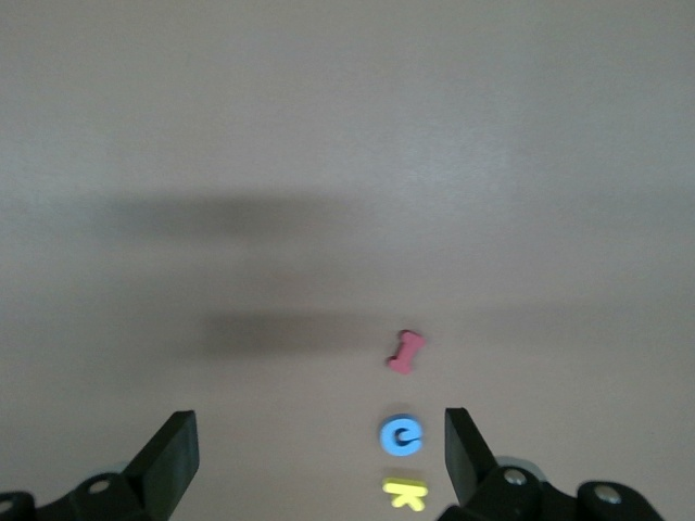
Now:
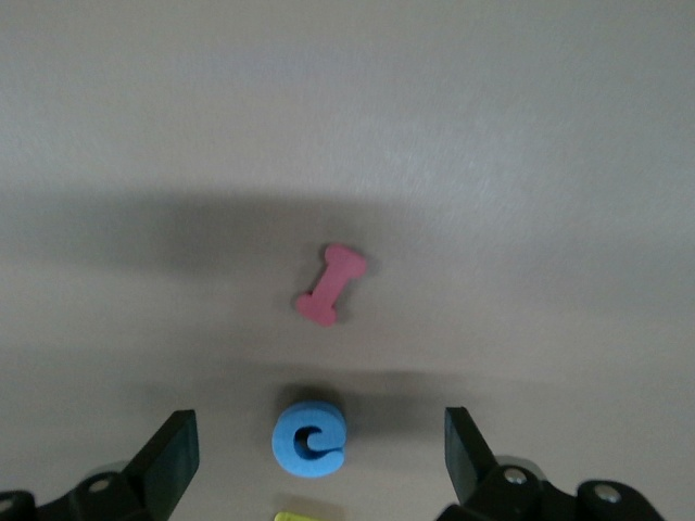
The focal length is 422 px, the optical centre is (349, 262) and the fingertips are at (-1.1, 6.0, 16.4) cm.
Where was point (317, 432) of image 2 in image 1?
[406, 430]
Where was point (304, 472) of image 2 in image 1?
[399, 453]
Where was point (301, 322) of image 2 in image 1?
[390, 373]
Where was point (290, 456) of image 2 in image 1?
[390, 445]
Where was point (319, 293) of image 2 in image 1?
[401, 357]
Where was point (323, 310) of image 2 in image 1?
[403, 366]
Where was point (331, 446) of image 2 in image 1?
[414, 437]
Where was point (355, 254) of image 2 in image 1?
[419, 335]
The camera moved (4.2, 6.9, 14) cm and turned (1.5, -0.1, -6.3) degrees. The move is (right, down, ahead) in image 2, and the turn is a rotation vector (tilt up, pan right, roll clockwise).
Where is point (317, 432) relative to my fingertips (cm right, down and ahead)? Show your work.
Same point in image 1: (406, 430)
Lens distortion: small
Corrected for the turn = (406, 430) rotated by (-1.5, 0.1, 6.3) degrees = (388, 448)
Disparity in x = 388 - 317 = 71 px
Pixels from centre = 388 - 349 = 39 px
Depth = (focal length · move right - pixels from centre · move ahead) / disparity = (422 · 4.2 - 39 · 14) / 71 = (1772.4 - 546) / 71 = 1226.4 / 71 = 17.3 cm
Right of the camera = (x - centre x) · depth / focal length = (317 - 349) · 17.3 / 422 = -1.3 cm
Down from the camera = (y - centre y) · depth / focal length = (432 - 262) · 17.3 / 422 = 7.0 cm
Offset = (right, down, depth) - fingertips = (-1.3, 7.0, 17.3) - (-1.1, 6.0, 16.4) = (-0.2, 1.0, 0.9) cm
Between the fingers? maybe
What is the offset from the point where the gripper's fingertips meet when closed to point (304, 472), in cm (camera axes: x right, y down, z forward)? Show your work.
Same point in image 1: (399, 453)
Lens distortion: small
Corrected for the turn = (399, 453) rotated by (-1.5, 0.1, 6.3) degrees = (378, 471)
Disparity in x = 378 - 304 = 74 px
Pixels from centre = 378 - 349 = 29 px
Depth = (focal length · move right - pixels from centre · move ahead) / disparity = (422 · 4.2 - 29 · 14) / 74 = (1772.4 - 406) / 74 = 1366.4 / 74 = 18.5 cm
Right of the camera = (x - centre x) · depth / focal length = (304 - 349) · 18.5 / 422 = -2.0 cm
Down from the camera = (y - centre y) · depth / focal length = (472 - 262) · 18.5 / 422 = 9.2 cm
Offset = (right, down, depth) - fingertips = (-2.0, 9.2, 18.5) - (-1.1, 6.0, 16.4) = (-0.9, 3.2, 2.1) cm
Between the fingers? no
